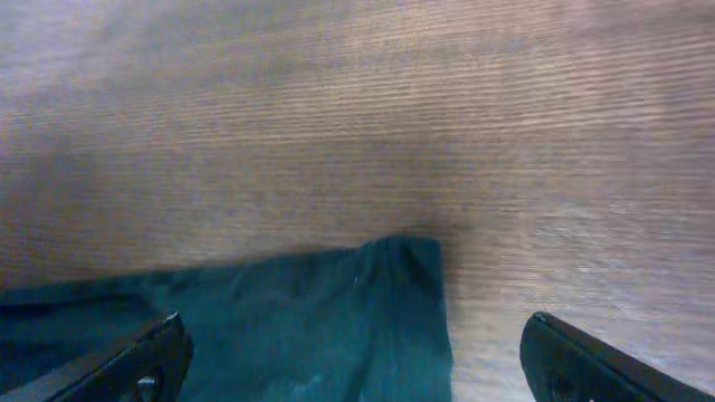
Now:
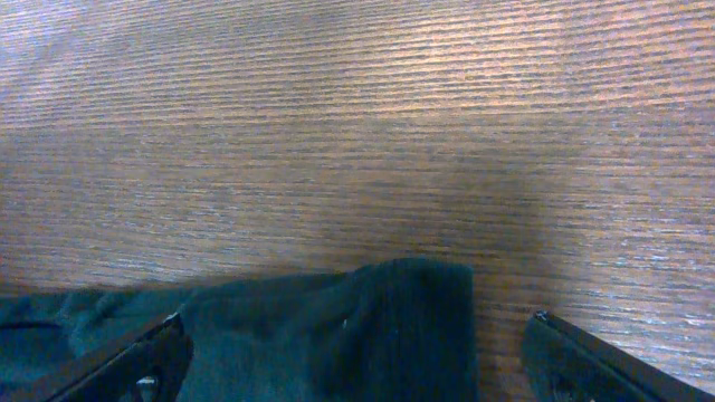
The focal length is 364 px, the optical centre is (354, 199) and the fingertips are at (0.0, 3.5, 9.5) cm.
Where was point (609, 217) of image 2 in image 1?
[533, 203]
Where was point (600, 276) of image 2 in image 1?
[526, 243]
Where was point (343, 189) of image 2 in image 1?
[350, 189]
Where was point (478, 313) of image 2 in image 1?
[445, 272]
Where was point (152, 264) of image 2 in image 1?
[209, 249]
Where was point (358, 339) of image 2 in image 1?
[364, 290]
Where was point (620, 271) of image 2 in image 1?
[539, 239]
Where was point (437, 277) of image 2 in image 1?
[416, 248]
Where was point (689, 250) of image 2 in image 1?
[584, 223]
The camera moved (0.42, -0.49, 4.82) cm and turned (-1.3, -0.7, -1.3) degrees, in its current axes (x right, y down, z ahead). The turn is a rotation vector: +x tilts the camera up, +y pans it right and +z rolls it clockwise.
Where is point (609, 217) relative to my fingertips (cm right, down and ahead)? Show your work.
Match in image 1: (533, 203)
Lens distortion: small
Without the rotation = (533, 203) rotated by (1.3, 0.7, 1.3) degrees = (538, 199)
Disparity in x = 538 - 609 = -71 px
Pixels from centre = 538 - 354 = 184 px
Depth = (focal length * move right - pixels from centre * move ahead) / disparity = (364 * 0.42 - 184 * 4.82) / (-71) = (152.88 - 886.88) / (-71) = -734 / (-71) = 10.3 cm
Right of the camera = (x - centre x) * depth / focal length = (609 - 354) * 10.3 / 364 = 7.2 cm
Down from the camera = (y - centre y) * depth / focal length = (217 - 199) * 10.3 / 364 = 0.5 cm
From the fingertips = (right, down, depth) - fingertips = (7.2, 0.5, 10.3) - (0.0, 3.5, 9.5) = (7.2, -3.0, 0.8) cm
Would closing now pinch that exact spot? no
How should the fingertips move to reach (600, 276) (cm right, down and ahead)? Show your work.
Match in image 1: (526, 243)
Lens distortion: small
Without the rotation = (526, 243) rotated by (1.3, 0.7, 1.3) degrees = (530, 239)
Disparity in x = 530 - 600 = -70 px
Pixels from centre = 530 - 354 = 176 px
Depth = (focal length * move right - pixels from centre * move ahead) / disparity = (364 * 0.42 - 176 * 4.82) / (-70) = (152.88 - 848.32) / (-70) = -695.44 / (-70) = 9.9 cm
Right of the camera = (x - centre x) * depth / focal length = (600 - 354) * 9.9 / 364 = 6.7 cm
Down from the camera = (y - centre y) * depth / focal length = (276 - 199) * 9.9 / 364 = 2.1 cm
From the fingertips = (right, down, depth) - fingertips = (6.7, 2.1, 9.9) - (0.0, 3.5, 9.5) = (6.7, -1.4, 0.4) cm
Would closing now pinch that exact spot? no
